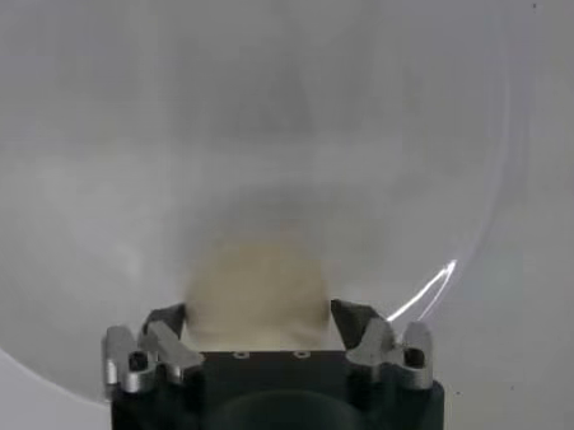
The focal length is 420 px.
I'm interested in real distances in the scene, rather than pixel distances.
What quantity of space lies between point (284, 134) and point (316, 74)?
1.43 inches

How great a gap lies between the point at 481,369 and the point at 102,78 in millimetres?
297

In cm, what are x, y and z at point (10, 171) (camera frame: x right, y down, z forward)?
(-14.1, -2.3, 20.0)

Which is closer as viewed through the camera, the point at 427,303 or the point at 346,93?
the point at 346,93

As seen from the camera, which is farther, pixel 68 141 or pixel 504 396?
pixel 504 396

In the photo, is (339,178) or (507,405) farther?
(507,405)

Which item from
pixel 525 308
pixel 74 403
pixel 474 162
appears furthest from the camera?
pixel 525 308

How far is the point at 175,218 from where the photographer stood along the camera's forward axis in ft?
0.740

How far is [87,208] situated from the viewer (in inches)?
8.39

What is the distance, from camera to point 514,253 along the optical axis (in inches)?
11.24

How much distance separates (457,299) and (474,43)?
0.153 metres

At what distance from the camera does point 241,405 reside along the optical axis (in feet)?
0.429

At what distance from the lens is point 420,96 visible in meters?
0.245

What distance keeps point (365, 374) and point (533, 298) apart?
19.8 centimetres

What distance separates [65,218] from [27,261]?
3.1 cm

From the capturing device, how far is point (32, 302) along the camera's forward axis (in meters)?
0.213

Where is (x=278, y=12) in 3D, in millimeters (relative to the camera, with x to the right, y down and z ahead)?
(-5, -106, 220)

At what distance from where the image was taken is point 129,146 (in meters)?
0.213

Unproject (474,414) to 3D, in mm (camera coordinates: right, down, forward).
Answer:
(127, 136, 300)

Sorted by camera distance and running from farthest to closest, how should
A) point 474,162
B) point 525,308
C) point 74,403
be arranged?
point 525,308 → point 474,162 → point 74,403

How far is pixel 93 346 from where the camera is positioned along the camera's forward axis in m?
0.222

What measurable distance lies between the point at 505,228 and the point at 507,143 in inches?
2.15

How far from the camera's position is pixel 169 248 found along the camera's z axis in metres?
0.227
